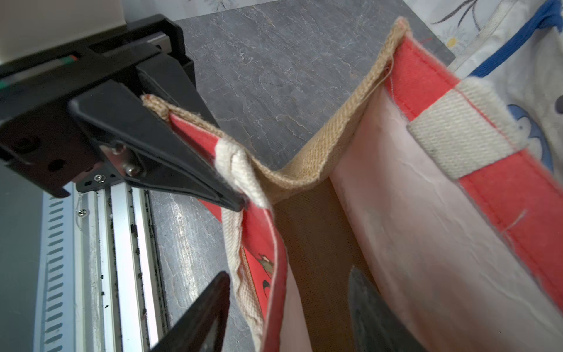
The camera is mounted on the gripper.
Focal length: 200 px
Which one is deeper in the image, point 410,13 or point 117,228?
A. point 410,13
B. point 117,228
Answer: A. point 410,13
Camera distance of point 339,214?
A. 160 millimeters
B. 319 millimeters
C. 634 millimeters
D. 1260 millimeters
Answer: B. 319 millimeters
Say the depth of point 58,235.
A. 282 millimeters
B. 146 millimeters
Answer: A. 282 millimeters
